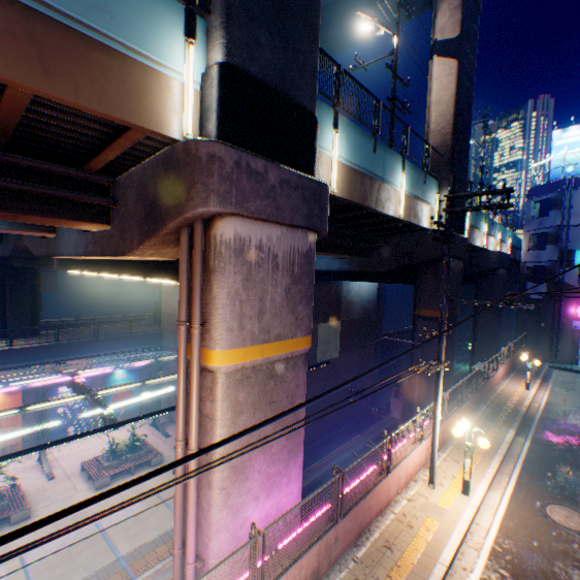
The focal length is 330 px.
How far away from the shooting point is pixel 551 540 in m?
8.79

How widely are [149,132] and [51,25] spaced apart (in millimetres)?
1855

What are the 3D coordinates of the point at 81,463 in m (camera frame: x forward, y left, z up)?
(21.39, 13.38, -11.15)

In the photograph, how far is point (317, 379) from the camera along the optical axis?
83.4 ft

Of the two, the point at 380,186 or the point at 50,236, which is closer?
the point at 380,186

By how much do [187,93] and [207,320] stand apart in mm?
4582

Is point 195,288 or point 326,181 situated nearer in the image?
point 195,288

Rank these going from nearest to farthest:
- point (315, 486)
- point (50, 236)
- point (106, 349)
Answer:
point (50, 236) < point (315, 486) < point (106, 349)

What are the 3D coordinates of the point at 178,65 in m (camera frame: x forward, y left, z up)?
(6.52, 2.17, 4.36)

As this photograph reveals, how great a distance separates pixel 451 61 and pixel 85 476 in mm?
30960

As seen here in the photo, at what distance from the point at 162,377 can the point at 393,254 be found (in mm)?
14153

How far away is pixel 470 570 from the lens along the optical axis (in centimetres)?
781

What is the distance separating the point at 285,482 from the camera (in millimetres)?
8706

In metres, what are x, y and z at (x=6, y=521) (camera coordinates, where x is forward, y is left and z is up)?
(16.47, 13.90, -11.39)

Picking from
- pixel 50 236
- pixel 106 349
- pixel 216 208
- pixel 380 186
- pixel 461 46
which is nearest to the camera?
pixel 216 208

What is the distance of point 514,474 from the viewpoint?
11.8m

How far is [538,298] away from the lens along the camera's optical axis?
2978cm

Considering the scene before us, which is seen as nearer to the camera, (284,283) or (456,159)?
(284,283)

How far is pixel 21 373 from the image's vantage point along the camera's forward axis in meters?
18.5

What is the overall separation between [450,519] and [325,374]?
56.1ft

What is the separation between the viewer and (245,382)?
24.4ft

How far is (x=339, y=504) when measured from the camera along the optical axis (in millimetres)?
7500

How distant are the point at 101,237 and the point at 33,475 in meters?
19.3
